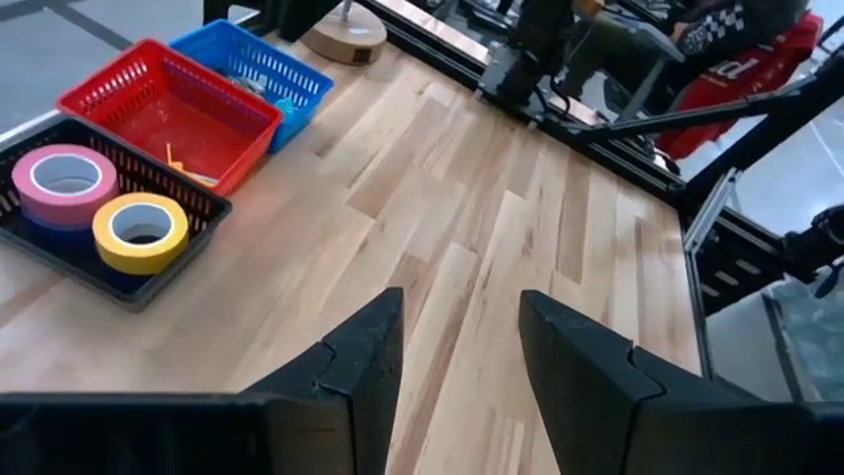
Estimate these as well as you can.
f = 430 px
Distance from the claw tips to the black basket at x=145, y=176 is estimated at 360 millimeters.
Distance from the fingertips to the pink tape roll at x=62, y=173: 371 millimeters.
